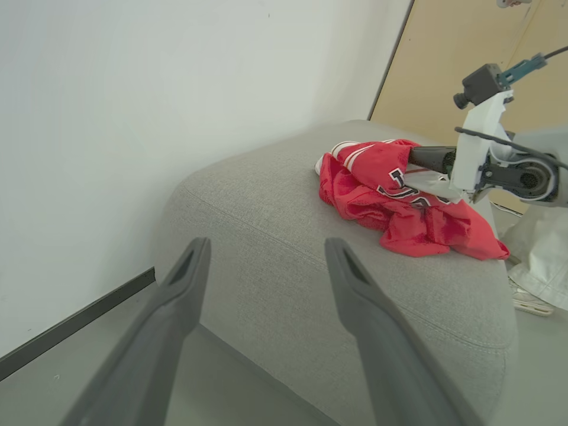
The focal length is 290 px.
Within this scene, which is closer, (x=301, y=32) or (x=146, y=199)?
(x=146, y=199)

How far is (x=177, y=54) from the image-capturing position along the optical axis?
0.450 metres

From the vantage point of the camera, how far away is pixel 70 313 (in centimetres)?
51.5

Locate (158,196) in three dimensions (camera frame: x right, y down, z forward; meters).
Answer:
(-0.254, -0.032, 0.569)

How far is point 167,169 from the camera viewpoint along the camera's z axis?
0.557 meters

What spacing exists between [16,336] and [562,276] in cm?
132.0

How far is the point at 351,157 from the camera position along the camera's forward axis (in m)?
0.398

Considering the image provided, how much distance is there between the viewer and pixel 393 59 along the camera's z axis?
4.511 ft

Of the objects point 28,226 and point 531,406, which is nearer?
point 28,226

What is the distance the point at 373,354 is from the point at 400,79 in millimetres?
1557

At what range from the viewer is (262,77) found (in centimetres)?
66.8

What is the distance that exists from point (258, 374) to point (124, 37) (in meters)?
0.607

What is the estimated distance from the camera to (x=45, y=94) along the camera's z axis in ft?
1.059

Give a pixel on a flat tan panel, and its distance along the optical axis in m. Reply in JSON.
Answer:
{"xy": [445, 60], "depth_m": 1.211}

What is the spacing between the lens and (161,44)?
16.49 inches

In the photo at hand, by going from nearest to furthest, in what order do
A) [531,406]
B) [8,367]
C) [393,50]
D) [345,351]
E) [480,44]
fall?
[345,351]
[8,367]
[531,406]
[480,44]
[393,50]

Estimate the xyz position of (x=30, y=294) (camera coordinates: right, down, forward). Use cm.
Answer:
(-40.0, 13.0, 42.6)

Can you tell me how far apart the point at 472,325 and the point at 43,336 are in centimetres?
66.5
